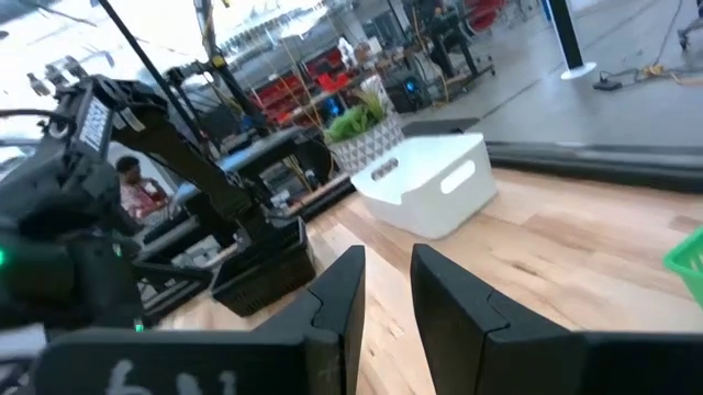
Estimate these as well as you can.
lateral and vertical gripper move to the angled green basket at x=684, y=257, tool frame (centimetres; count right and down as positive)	[+18.9, +5.2]
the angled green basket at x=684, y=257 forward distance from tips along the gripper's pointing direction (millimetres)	92
